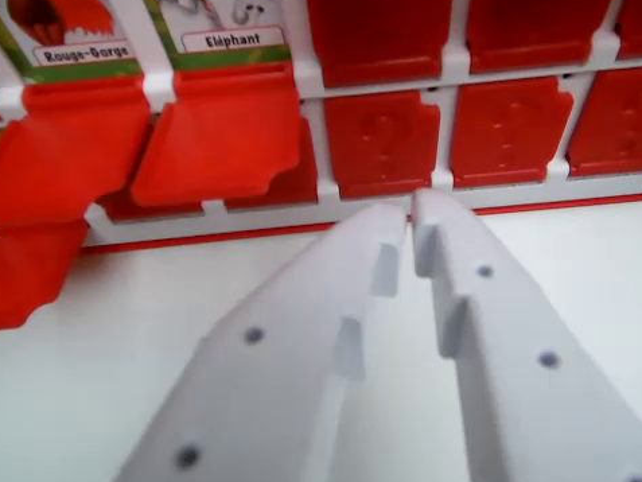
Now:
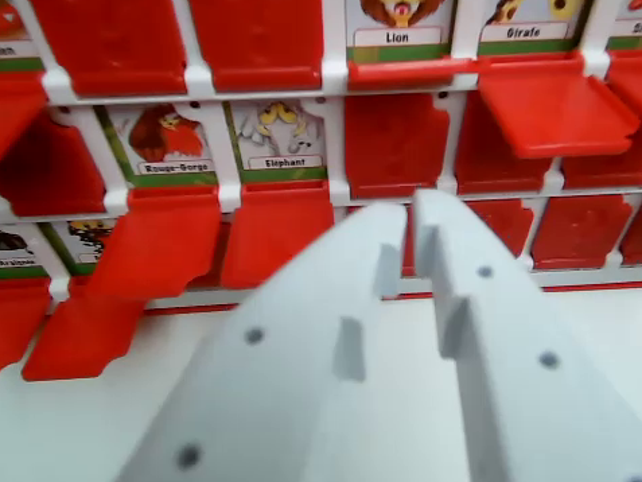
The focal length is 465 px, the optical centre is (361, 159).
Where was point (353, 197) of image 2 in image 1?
[327, 84]
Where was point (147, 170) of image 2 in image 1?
[47, 59]
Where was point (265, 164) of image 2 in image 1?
[206, 44]
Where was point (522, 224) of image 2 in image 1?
[557, 117]
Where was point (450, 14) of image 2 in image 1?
out of view
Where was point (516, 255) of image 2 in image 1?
[546, 160]
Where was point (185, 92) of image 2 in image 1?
out of view
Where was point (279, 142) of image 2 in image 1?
[217, 6]
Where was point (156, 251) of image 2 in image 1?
[53, 160]
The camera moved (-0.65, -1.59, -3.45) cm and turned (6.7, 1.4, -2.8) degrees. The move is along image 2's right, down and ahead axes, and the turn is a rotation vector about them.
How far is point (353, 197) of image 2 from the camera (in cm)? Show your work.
Match in image 1: (327, 84)
Lens distortion: small
Without the rotation = (327, 84) rotated by (-6.7, -1.4, 2.8) degrees = (318, 137)
Shift in y = 137 - 197 = -60 px
Pixels from centre = 137 - 159 = -22 px
Depth = (focal length * move down - pixels from centre * move ahead) / shift = (465 * (-1.59) - (-22) * (-3.45)) / (-60) = (-739.35 - 75.9) / (-60) = -815.25 / (-60) = 13.6 cm
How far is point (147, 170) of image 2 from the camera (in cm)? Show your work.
Match in image 1: (47, 59)
Lens distortion: small
Without the rotation = (47, 59) rotated by (-6.7, -1.4, 2.8) degrees = (41, 98)
Shift in x = 41 - 147 = -106 px
Pixels from centre = 41 - 361 = -320 px
Depth = (focal length * move right - pixels from centre * move ahead) / shift = (465 * (-0.65) - (-320) * (-3.45)) / (-106) = (-302.25 - 1104) / (-106) = -1406.25 / (-106) = 13.3 cm
